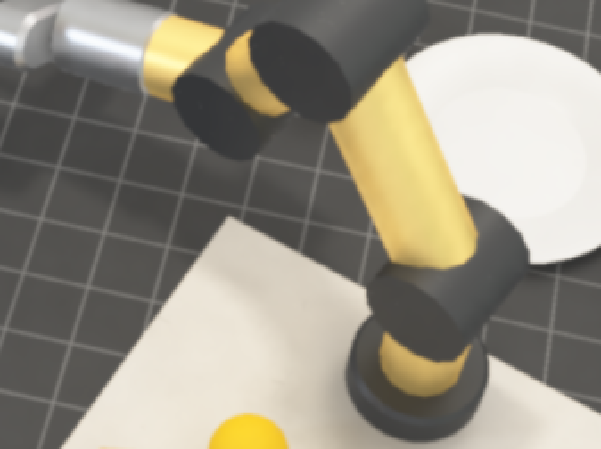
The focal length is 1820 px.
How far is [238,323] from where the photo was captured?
4.411ft

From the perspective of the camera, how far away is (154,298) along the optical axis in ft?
4.425

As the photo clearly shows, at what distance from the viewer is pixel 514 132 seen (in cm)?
146.3

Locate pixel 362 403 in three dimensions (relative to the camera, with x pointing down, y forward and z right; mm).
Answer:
(127, 1297, 44)

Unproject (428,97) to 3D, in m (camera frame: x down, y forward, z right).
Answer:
(-0.103, 1.467, 0.104)

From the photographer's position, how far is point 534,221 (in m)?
1.416

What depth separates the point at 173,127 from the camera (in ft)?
4.707

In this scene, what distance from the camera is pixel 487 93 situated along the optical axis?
1482 millimetres

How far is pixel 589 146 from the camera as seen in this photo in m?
1.462

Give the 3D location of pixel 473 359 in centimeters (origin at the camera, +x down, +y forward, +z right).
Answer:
(9.6, 130.9, 12.4)

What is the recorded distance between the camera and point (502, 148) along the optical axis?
145.3 cm

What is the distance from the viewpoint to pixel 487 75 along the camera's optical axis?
1.487 meters
